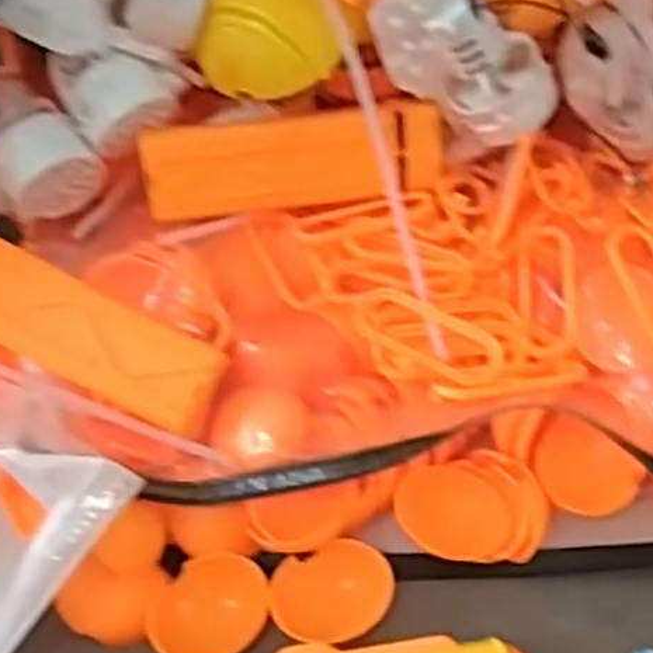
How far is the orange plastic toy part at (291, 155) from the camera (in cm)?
36.0
